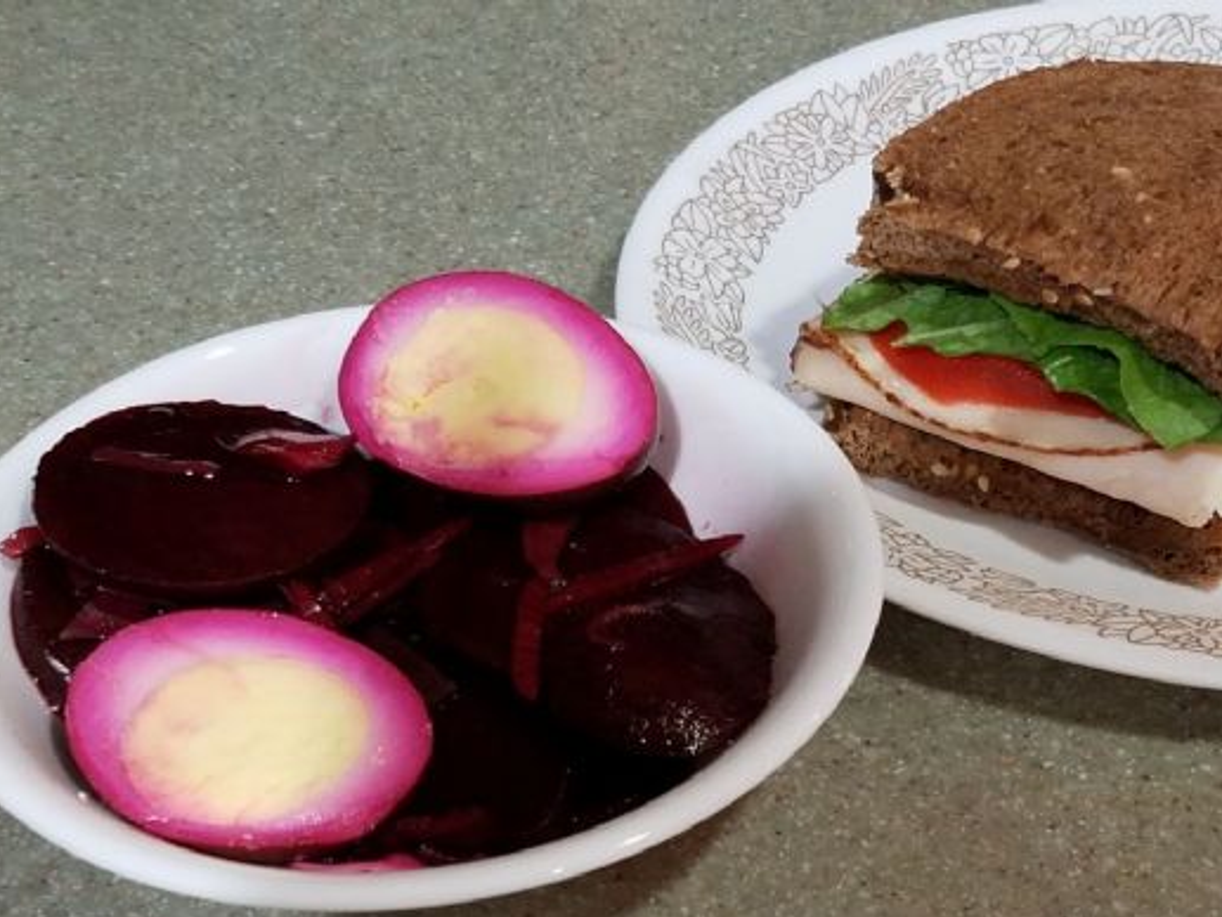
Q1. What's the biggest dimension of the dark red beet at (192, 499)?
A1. 5.0 centimeters

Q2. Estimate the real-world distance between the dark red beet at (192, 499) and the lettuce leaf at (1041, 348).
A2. 17.4 centimeters

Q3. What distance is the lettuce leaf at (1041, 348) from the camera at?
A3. 44.6 centimeters

